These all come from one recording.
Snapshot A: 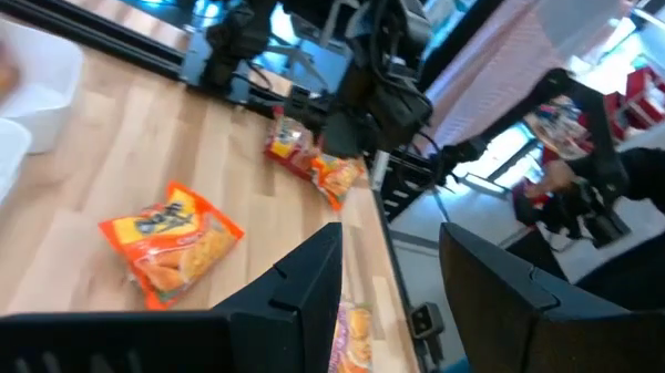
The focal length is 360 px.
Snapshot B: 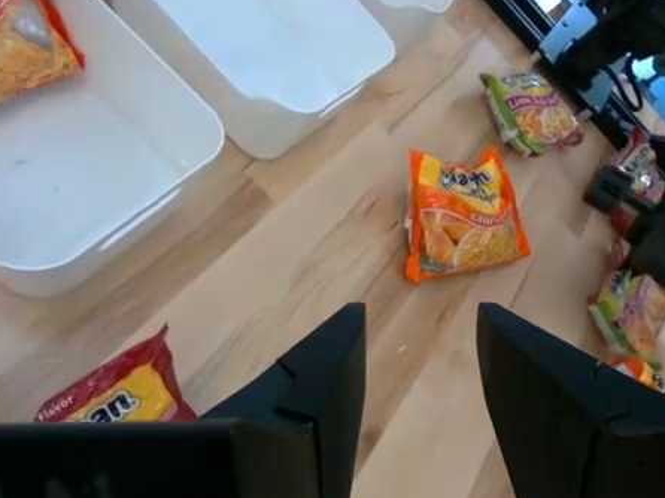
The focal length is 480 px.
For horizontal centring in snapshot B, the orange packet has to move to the left.
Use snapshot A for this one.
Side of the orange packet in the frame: left.
